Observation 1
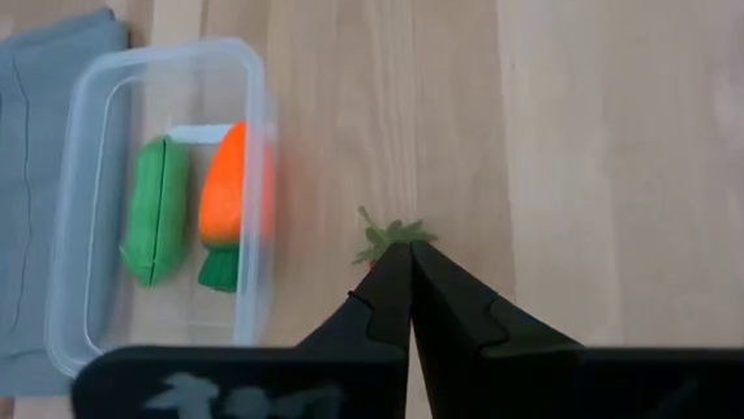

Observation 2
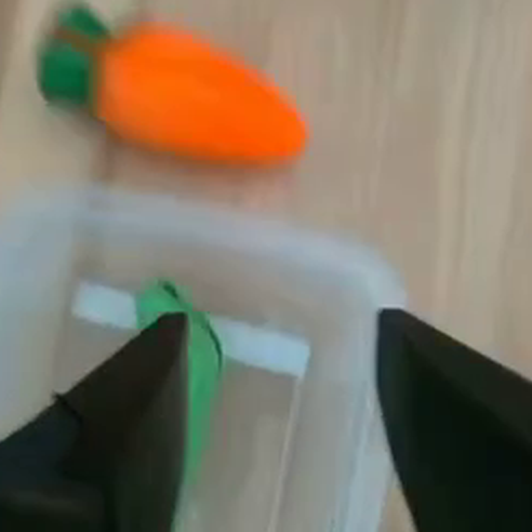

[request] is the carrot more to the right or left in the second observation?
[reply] left
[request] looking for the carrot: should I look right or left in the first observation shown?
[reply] left
